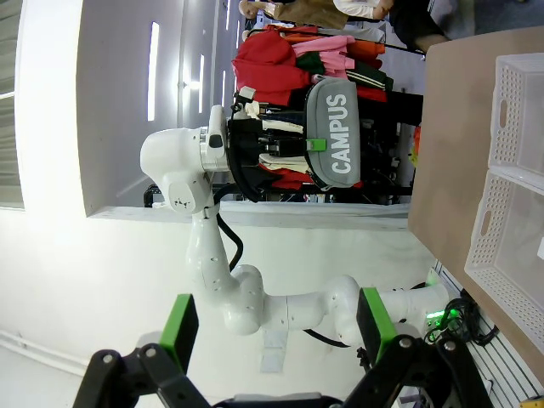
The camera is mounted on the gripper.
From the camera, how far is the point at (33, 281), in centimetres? approx. 198 centimetres
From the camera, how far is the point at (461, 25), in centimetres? approx. 156 centimetres
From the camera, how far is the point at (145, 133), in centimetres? approx. 284 centimetres
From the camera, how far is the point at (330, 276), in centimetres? approx. 202 centimetres
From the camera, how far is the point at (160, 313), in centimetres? approx. 206 centimetres
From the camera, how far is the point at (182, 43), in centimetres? approx. 355 centimetres
